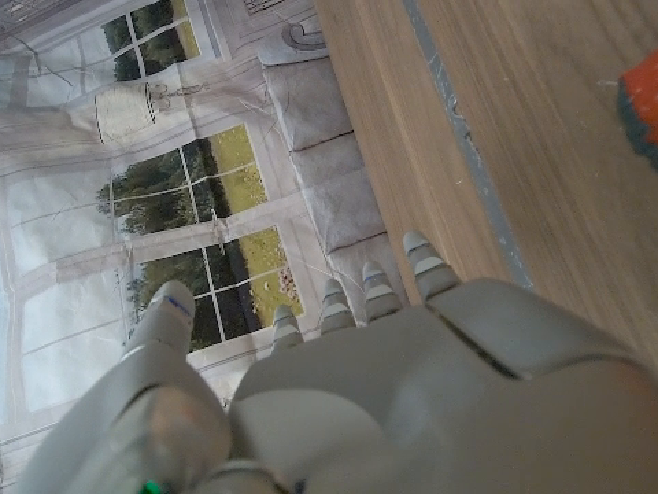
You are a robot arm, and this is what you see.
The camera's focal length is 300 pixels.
**Question:** Say which is nearer to the lens: the spot at column 69, row 258 or the spot at column 586, row 309.
**Answer:** spot at column 586, row 309

**Question:** Say which is nearer to the lens: the spot at column 466, row 203 or the spot at column 377, row 56.
**Answer:** spot at column 466, row 203

**Question:** How distant is the spot at column 241, row 287 from the spot at column 117, row 346 (cm)? Digits only.
**Answer:** 19

**Question:** Length of the straight line joining the spot at column 466, row 203 and the spot at column 305, row 277 (cm)? Digits only.
**Answer:** 27

